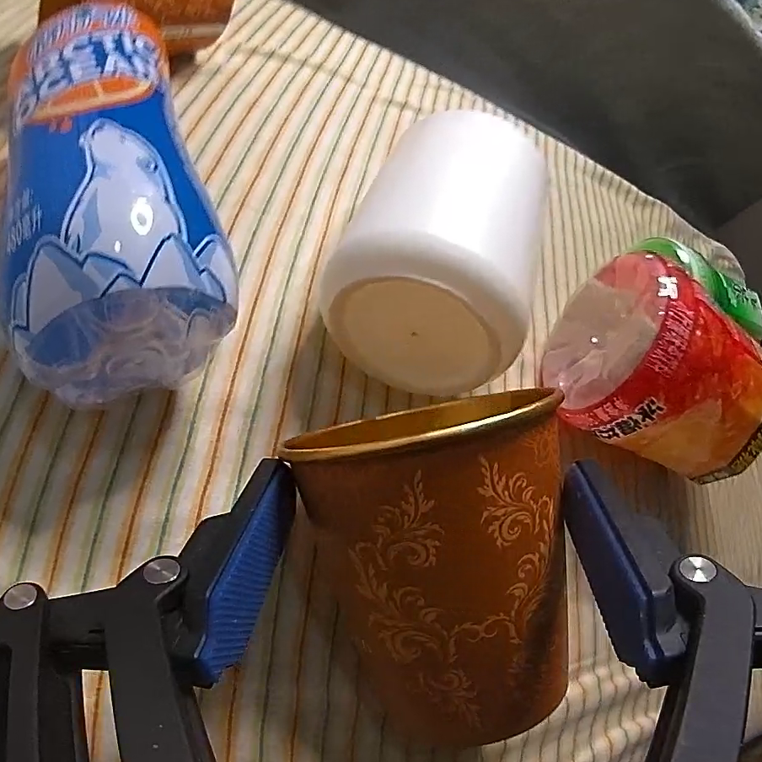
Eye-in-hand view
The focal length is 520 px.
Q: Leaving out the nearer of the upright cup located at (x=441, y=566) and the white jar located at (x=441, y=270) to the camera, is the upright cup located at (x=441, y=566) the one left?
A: no
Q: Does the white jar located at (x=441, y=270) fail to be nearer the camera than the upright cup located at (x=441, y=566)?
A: yes
